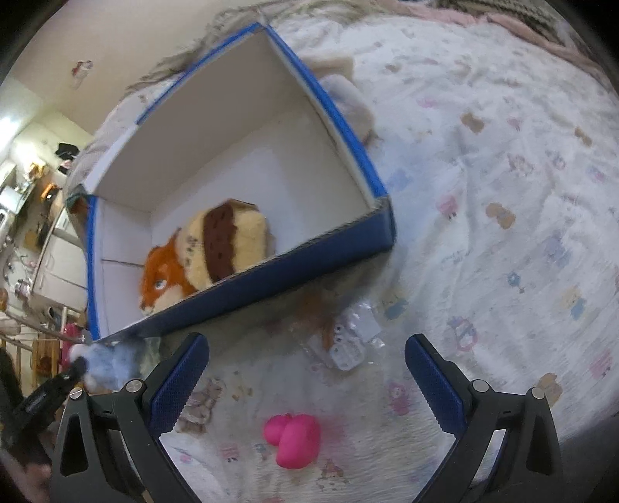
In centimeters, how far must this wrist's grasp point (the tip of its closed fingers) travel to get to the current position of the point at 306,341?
7.3

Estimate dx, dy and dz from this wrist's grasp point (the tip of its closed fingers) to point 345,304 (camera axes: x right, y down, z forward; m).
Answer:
(0.030, -0.007, 0.064)

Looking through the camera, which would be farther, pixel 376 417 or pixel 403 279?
pixel 403 279

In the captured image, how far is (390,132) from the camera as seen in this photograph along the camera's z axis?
0.226 metres

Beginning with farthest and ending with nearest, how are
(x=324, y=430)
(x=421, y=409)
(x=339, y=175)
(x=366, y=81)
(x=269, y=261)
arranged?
(x=366, y=81), (x=339, y=175), (x=324, y=430), (x=421, y=409), (x=269, y=261)

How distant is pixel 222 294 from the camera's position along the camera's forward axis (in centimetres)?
14.3

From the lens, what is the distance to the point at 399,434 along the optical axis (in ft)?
0.434

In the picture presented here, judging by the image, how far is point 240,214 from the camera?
19.4 centimetres

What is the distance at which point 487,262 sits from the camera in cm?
14.7

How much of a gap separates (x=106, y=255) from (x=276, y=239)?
0.834 ft

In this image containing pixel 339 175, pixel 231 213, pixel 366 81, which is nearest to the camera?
pixel 231 213

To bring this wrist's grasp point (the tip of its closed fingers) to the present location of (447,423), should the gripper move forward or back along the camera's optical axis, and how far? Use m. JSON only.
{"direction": "back", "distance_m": 0.070}

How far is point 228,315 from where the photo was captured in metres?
0.243

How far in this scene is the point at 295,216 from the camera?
235mm

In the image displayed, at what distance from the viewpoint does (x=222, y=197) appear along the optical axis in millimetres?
278

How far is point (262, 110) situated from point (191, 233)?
17.7 cm

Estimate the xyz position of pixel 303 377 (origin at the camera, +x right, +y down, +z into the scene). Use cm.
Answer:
(-0.3, 9.2, 18.7)

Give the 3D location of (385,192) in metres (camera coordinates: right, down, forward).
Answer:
(0.032, -0.031, 0.091)

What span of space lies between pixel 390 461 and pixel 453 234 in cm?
18.4

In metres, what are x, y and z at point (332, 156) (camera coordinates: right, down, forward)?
(0.025, -0.117, 0.227)

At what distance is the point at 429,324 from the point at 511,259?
0.087 meters

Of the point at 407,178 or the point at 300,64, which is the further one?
the point at 407,178

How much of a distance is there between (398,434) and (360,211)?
0.625 feet

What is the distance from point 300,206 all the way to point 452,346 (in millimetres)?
187

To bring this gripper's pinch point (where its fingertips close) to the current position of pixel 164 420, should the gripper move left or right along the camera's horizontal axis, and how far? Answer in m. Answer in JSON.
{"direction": "left", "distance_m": 0.051}

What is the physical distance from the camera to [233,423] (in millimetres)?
193
